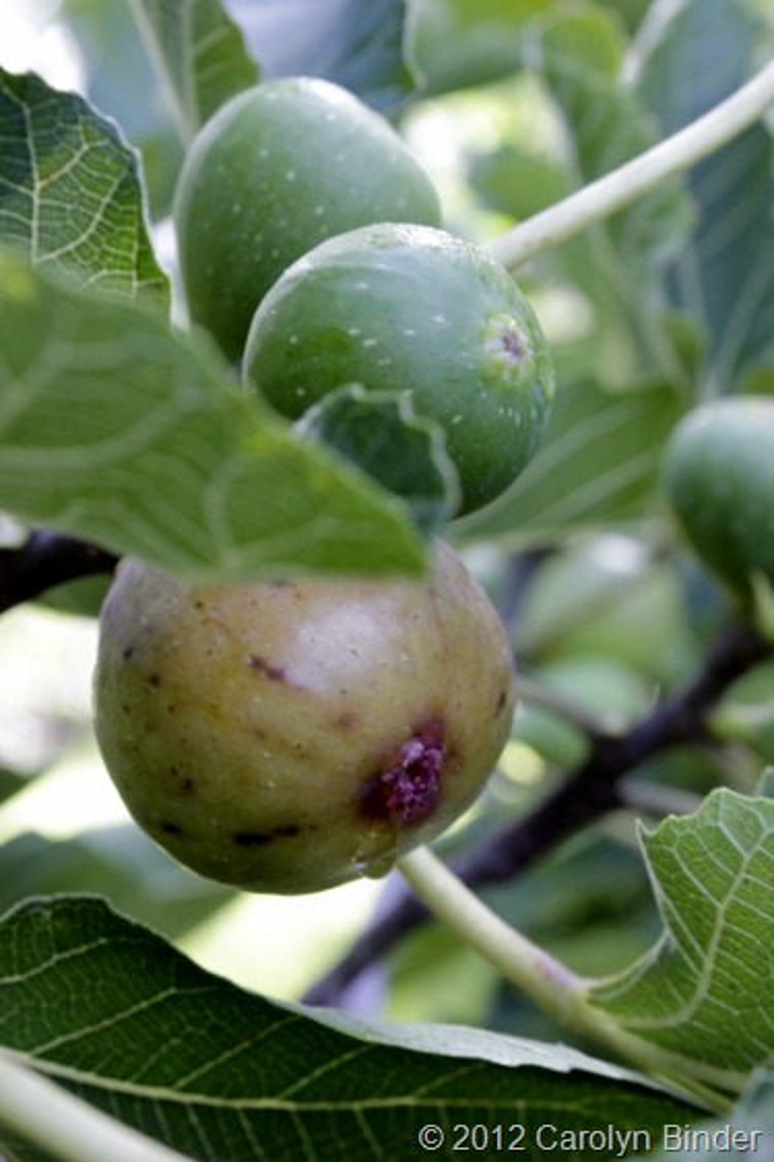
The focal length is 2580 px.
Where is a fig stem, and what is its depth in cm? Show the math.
Position in the image: (545, 979)
Edge pixels: (401, 863), (719, 1111)
Size in the image = √((719 - 401)² + (1111 - 863)²) = 403 px
Real size ≈ 4.5 cm
Depth = focal length · real size / size in the image = 2580 · 4.5 / 403 = 28.8 cm
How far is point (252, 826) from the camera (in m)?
0.247
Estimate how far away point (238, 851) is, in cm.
25.0
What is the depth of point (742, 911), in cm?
26.9
